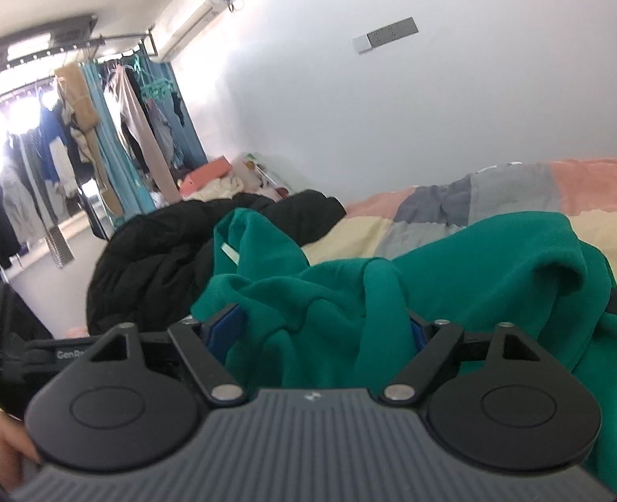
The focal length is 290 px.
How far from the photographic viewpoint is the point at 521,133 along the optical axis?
1.088m

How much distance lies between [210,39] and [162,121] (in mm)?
794

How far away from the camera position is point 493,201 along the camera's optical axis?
0.409 meters

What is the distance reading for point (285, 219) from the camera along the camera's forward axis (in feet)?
2.013

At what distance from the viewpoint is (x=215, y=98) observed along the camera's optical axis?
6.211 ft

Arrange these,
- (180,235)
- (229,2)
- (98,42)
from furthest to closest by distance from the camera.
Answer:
1. (229,2)
2. (98,42)
3. (180,235)

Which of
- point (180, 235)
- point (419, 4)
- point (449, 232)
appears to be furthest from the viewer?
point (419, 4)

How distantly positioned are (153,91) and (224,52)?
59.0 centimetres

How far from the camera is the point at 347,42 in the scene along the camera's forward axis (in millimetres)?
1291

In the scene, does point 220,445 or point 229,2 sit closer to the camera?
point 220,445

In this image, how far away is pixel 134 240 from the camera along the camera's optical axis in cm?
59.5

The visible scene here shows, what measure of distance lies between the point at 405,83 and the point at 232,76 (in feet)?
3.910

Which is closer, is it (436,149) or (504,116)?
(504,116)

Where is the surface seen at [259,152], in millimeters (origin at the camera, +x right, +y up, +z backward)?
(-352, 693, -1974)

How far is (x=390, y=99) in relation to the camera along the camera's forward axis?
4.487 feet

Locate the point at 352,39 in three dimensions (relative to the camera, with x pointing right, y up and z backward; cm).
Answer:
(23.5, 113.8, -126.5)

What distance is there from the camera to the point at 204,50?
66.92 inches

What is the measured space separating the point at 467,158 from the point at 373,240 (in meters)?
1.174

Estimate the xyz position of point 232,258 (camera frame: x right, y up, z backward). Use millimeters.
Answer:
(-98, -10, -369)

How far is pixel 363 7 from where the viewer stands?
3.691 feet

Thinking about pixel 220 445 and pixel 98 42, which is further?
pixel 98 42

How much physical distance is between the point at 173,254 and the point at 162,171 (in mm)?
1050

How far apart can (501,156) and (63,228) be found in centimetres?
250.8
